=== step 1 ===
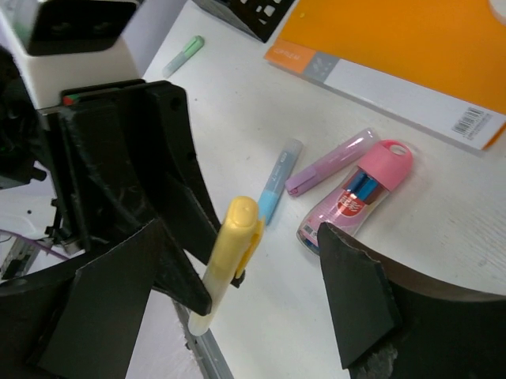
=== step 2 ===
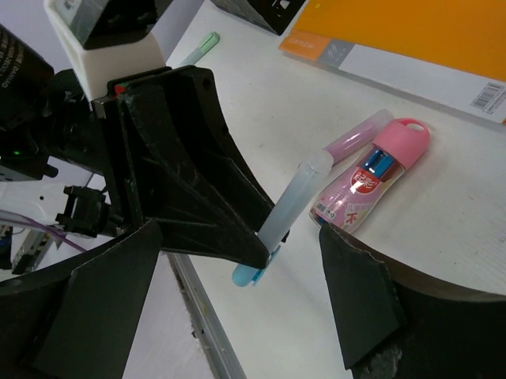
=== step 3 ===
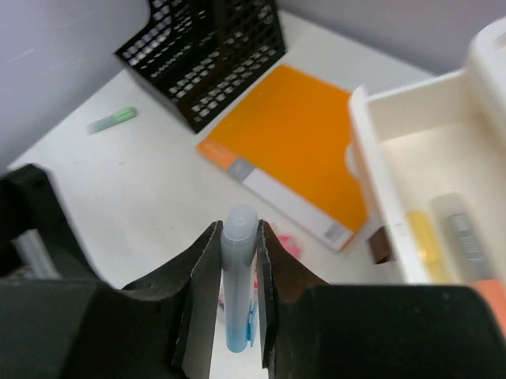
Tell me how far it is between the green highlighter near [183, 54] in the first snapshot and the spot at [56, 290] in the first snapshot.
About 63.3 cm.

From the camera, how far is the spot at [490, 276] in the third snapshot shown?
About 22.0 cm.

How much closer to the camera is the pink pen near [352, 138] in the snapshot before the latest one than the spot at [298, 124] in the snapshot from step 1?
6.3 cm.

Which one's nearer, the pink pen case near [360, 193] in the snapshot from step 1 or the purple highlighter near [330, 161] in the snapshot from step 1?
The pink pen case.

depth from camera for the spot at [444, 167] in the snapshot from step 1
About 28.3 cm.

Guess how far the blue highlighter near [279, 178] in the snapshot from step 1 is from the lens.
About 38.9 cm.

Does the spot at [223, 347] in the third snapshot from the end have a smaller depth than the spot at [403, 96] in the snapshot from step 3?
No.

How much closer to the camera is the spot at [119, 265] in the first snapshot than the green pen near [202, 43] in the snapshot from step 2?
52.3 cm.

